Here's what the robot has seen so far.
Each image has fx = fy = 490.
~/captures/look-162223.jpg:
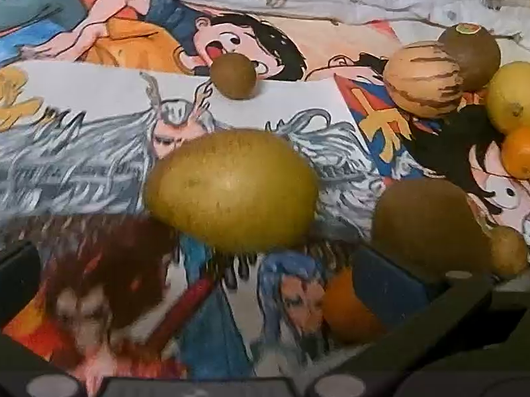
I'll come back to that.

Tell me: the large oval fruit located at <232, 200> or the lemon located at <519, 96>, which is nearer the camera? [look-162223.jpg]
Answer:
large oval fruit
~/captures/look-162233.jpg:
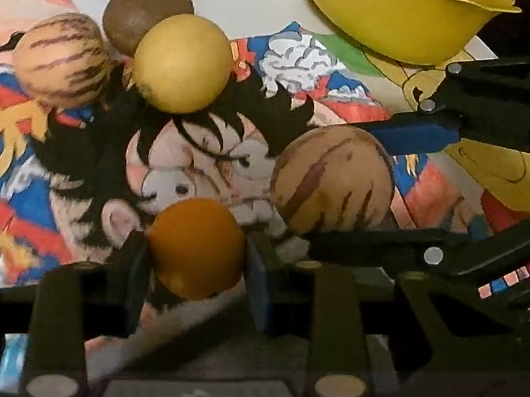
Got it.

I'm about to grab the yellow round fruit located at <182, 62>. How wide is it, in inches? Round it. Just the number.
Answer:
2
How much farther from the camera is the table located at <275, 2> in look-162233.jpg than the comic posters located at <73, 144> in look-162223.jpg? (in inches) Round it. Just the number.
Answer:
7
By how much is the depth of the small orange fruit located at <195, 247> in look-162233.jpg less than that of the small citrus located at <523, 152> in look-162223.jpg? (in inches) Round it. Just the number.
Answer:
4
